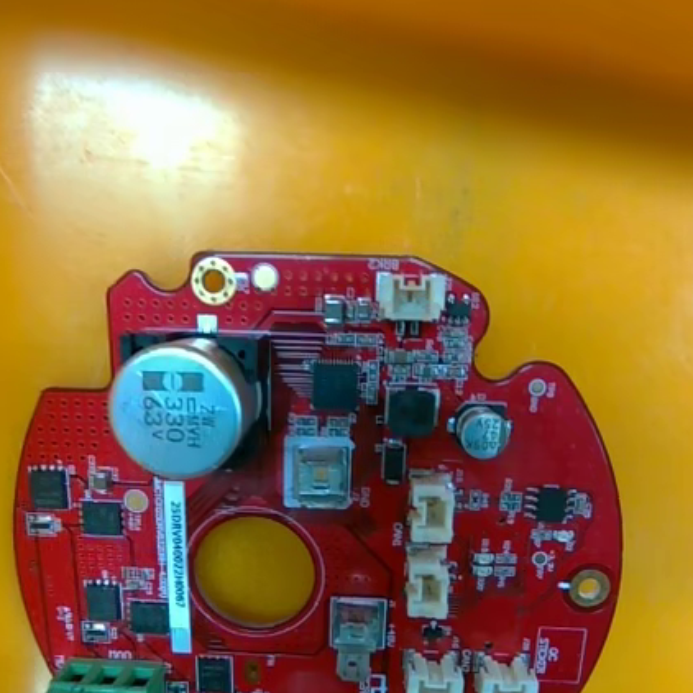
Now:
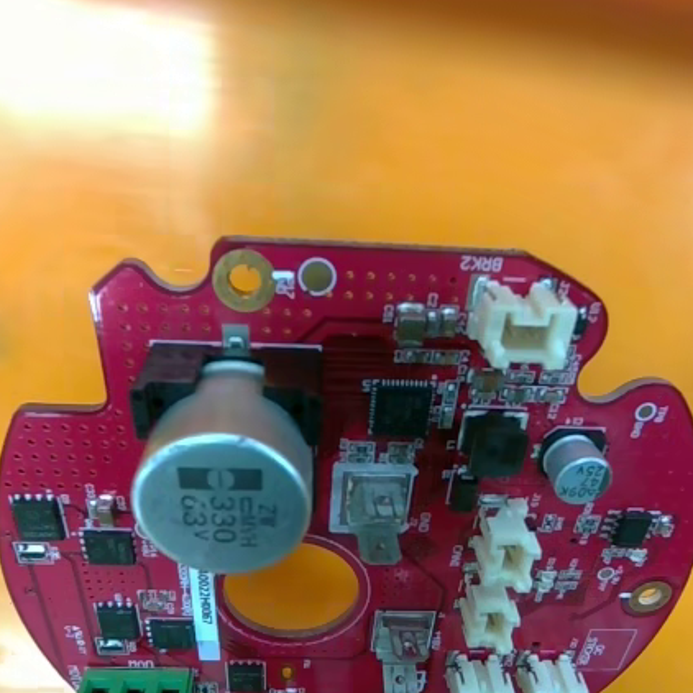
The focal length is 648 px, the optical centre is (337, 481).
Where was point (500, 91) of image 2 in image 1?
[669, 213]
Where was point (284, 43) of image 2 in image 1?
[453, 159]
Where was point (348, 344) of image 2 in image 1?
moved
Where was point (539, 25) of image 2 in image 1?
out of view
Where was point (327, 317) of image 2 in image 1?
moved
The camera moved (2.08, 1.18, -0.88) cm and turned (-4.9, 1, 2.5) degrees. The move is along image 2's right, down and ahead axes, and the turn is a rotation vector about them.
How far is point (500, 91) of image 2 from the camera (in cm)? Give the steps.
Same point in image 1: (669, 213)
Lens distortion: small
With the camera's turn undone = (669, 213) rotated by (4.9, -1, -2.5) degrees = (655, 134)
Parallax in x = 655 - 500 = 155 px
Pixels from centre = 655 - 337 = 318 px
Depth = (focal length · move right - pixels from centre · move ahead) / parallax = (648 · 2.08 - 318 · (-0.88)) / 155 = (1347.84 - (-279.84)) / 155 = 1627.68 / 155 = 10.5 cm
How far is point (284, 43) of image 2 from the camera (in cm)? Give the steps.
Same point in image 1: (453, 159)
Lens distortion: small
With the camera's turn undone = (453, 159) rotated by (4.9, -1, -2.5) degrees = (431, 83)
Parallax in x = 431 - 284 = 147 px
Pixels from centre = 431 - 337 = 94 px
Depth = (focal length · move right - pixels from centre · move ahead) / parallax = (648 · 2.08 - 94 · (-0.88)) / 147 = (1347.84 - (-82.72)) / 147 = 1430.56 / 147 = 9.7 cm
